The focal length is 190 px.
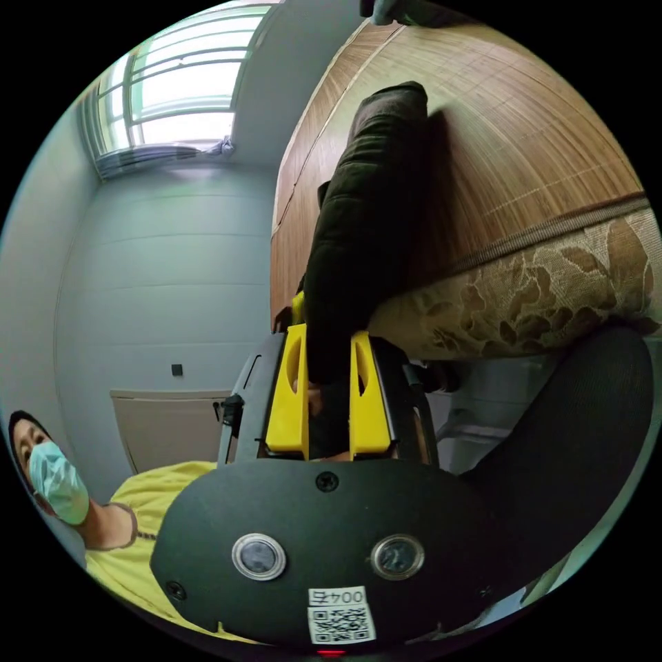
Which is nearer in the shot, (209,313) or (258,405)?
(258,405)

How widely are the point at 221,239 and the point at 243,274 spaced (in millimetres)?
449

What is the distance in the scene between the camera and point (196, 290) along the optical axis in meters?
1.47

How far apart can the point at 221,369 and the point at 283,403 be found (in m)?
1.79

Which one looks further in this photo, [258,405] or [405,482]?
[258,405]

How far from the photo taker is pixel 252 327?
5.563ft

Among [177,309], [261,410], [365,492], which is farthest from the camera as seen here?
[177,309]

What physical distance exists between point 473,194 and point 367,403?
8.15 inches

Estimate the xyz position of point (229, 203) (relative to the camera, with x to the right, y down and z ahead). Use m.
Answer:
(-1.102, -1.433, 1.593)

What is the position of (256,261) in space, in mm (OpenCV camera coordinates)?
(-742, -756, 1725)

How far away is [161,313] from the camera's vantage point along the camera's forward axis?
4.327ft

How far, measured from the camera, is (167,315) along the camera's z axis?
1.35 m

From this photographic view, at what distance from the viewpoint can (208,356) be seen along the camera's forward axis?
1.51 metres

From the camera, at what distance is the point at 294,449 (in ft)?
0.20

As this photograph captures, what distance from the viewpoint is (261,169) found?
67.61 inches

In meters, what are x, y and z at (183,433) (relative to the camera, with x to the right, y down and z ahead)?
(-1.369, 0.875, 1.317)

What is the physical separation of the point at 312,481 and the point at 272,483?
1.1 centimetres

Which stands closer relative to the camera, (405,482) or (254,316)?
(405,482)

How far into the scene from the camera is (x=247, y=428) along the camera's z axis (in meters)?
0.06

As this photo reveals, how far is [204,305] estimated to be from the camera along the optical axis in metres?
1.51

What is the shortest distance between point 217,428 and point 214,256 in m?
1.62

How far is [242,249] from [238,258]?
9.6cm

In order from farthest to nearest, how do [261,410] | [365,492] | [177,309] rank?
[177,309]
[261,410]
[365,492]
